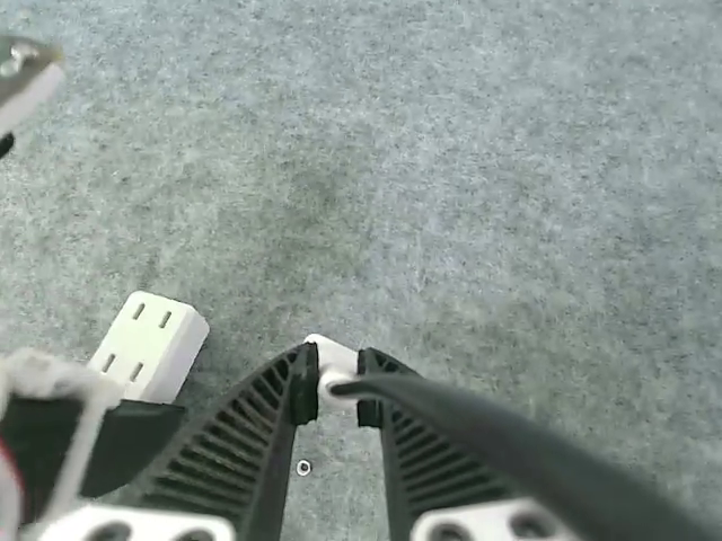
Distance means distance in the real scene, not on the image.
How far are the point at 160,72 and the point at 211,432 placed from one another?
23.7 cm

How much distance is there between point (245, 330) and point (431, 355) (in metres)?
0.08

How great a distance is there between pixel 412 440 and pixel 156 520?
45 mm

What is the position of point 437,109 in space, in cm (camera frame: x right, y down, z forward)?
(4.0, -7.8, 25.5)

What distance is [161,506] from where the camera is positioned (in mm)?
80

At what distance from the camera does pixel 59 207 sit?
253 millimetres

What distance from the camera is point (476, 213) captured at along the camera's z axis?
0.766 ft

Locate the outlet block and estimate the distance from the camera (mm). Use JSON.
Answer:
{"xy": [148, 344], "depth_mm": 203}

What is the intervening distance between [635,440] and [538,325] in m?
0.06

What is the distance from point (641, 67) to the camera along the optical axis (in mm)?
255

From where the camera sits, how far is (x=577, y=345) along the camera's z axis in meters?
0.21

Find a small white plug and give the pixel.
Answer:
[328, 363]

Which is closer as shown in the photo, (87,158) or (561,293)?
(561,293)

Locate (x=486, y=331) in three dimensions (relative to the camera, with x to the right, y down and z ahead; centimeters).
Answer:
(5.5, 2.7, 21.5)

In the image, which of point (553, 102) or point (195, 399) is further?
point (553, 102)

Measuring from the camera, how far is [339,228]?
0.774 ft

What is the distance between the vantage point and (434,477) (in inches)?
3.36

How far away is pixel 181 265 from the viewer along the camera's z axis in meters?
0.24
